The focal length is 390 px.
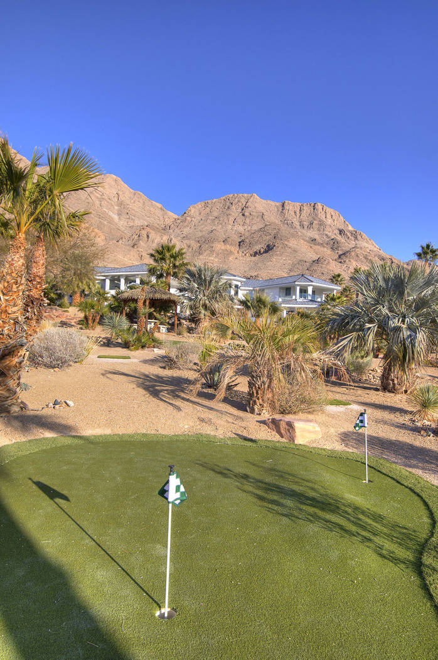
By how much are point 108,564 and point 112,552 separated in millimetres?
171

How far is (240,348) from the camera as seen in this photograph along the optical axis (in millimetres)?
9648

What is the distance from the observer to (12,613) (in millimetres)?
2928

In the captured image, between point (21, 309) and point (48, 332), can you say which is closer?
point (21, 309)

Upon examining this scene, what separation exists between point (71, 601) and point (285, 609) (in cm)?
168

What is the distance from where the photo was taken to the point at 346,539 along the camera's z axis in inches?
166

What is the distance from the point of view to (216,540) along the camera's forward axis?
399cm

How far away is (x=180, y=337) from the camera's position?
28.2 meters

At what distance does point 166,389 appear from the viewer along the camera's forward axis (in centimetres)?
1207

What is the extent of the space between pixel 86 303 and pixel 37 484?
2311 centimetres

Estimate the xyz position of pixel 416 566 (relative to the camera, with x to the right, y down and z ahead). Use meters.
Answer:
(1.93, 2.30, 3.84)

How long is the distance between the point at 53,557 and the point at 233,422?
5.88 meters

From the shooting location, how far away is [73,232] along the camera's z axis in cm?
979

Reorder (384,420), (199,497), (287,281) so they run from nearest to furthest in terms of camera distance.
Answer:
(199,497) < (384,420) < (287,281)

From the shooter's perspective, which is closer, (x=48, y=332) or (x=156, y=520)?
(x=156, y=520)

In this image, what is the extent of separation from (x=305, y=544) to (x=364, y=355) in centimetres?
1043

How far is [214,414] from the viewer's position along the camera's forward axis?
9688 millimetres

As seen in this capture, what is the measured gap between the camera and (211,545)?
3.89 meters

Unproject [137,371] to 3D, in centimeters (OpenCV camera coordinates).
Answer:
(-310, 158, 1491)

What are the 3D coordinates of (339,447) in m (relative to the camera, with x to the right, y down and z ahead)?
(2.46, 2.40, 8.02)

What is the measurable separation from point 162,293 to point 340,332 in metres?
18.2

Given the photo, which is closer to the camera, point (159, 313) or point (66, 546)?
point (66, 546)

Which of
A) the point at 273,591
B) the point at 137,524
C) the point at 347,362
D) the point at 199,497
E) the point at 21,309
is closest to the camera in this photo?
the point at 273,591
